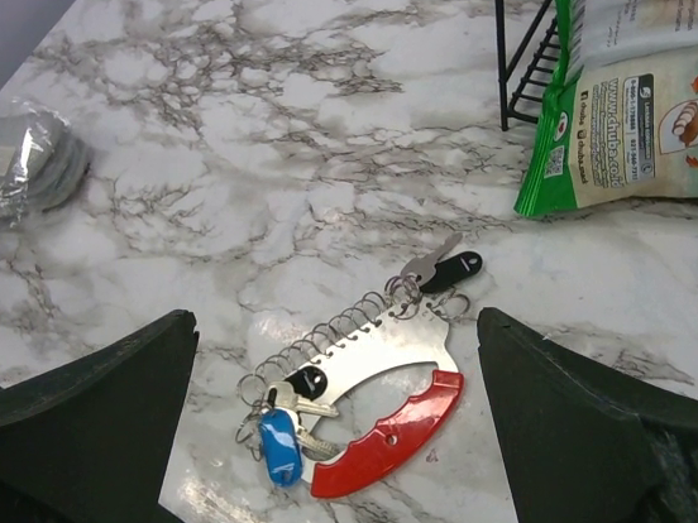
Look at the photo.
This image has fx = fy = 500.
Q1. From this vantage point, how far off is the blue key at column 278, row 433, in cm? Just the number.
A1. 32.0

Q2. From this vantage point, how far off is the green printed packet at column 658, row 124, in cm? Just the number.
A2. 27.3

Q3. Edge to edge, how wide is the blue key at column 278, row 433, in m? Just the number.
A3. 0.022

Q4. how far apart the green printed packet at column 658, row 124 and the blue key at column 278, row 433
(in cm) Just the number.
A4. 29.2

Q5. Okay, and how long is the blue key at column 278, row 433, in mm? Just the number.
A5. 48

